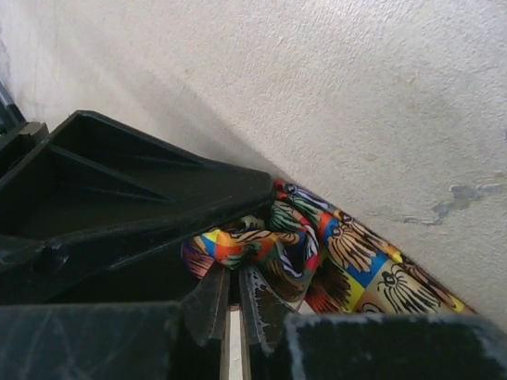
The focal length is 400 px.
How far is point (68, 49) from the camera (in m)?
0.29
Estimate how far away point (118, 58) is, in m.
0.24
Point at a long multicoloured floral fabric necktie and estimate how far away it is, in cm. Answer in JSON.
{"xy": [332, 268], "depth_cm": 14.3}
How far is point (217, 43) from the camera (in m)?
0.17
